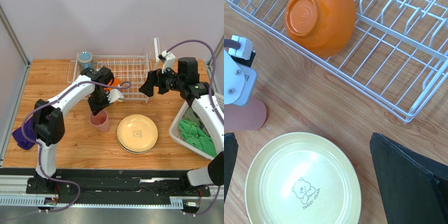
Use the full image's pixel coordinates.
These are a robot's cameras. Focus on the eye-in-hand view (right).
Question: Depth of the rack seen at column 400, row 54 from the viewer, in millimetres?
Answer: Approx. 403 millimetres.

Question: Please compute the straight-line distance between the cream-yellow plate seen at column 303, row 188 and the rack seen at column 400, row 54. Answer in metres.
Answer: Approx. 0.278 metres.

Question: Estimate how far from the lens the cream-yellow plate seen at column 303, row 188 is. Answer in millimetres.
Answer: Approx. 385 millimetres.

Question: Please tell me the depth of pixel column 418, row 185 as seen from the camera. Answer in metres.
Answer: Approx. 0.090 metres.

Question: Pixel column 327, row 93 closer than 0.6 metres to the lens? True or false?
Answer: True.

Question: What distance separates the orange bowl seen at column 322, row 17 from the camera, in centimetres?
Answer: Approx. 31.2 centimetres.

